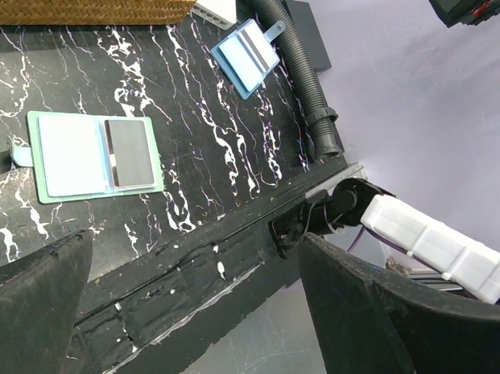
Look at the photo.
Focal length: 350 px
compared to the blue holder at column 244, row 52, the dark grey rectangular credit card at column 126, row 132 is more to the left in this shot.
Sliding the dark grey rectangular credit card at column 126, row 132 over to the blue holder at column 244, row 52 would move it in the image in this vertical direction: up.
